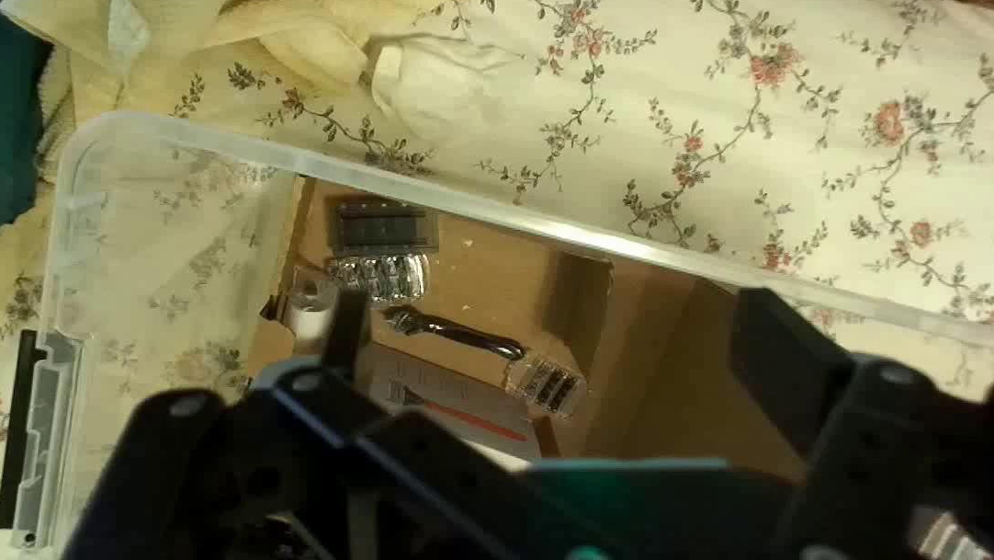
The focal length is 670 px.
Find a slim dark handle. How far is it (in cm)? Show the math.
Pixel: (503, 347)
Endpoints: (422, 318), (523, 354)
Span in pixels = √((523 − 422)² + (354 − 318)²) = 107 px
Physical span ≈ 9.8 cm
Distance = focal length × physical span / span in pixels = 670 × 9.8 / 107 = 61.4 cm
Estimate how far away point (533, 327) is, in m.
0.615
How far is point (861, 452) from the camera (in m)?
0.090
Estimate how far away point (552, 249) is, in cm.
59.7
